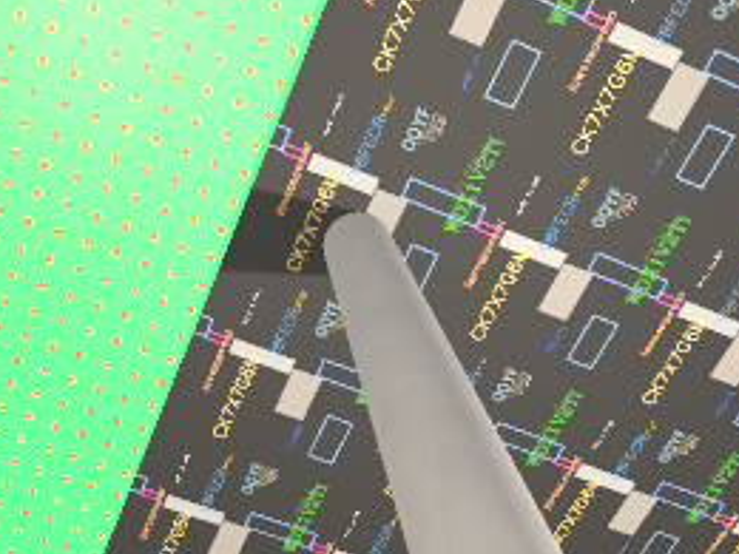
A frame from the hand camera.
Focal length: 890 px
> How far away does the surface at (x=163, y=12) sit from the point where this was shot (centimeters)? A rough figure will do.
Roughly 23 cm.
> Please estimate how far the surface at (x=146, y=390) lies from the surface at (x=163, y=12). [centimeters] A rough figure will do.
Roughly 11 cm.
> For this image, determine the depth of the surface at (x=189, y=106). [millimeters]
Roughly 243 mm.
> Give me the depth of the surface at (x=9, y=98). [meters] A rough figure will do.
Roughly 0.24 m.
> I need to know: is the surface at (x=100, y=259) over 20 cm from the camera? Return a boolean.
True
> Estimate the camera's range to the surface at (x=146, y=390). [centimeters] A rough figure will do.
Roughly 27 cm.
